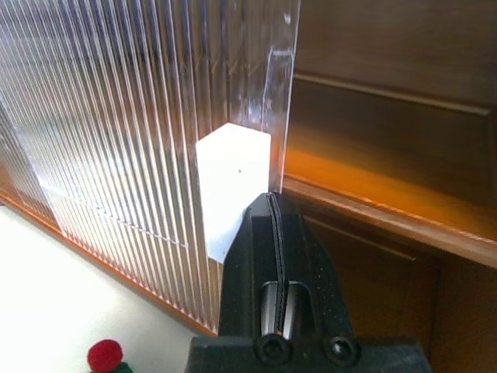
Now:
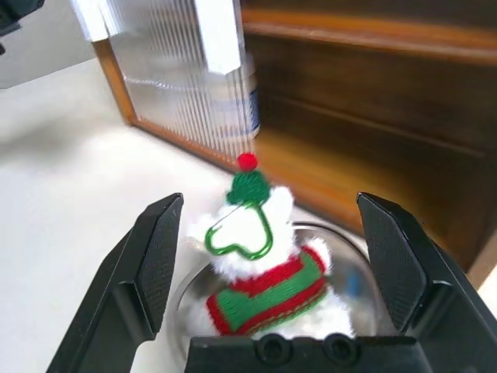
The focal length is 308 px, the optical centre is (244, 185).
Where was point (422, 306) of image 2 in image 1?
on the gripper
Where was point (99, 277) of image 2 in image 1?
on the gripper
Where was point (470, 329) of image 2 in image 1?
on the gripper
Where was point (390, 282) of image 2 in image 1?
on the gripper
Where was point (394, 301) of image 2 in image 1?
on the gripper
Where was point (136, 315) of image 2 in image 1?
on the gripper
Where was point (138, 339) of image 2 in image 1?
on the gripper
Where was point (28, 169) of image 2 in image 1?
out of view
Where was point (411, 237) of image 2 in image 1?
on the gripper
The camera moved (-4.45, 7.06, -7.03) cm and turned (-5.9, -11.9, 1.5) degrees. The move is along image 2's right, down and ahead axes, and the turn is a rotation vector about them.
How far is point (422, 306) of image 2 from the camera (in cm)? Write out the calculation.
Same point in image 1: it moves with the camera, so can't triangulate
Estimated depth ≈ 7.0 cm
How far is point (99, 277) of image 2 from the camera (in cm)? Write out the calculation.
Same point in image 1: it moves with the camera, so can't triangulate
Estimated depth ≈ 6.9 cm
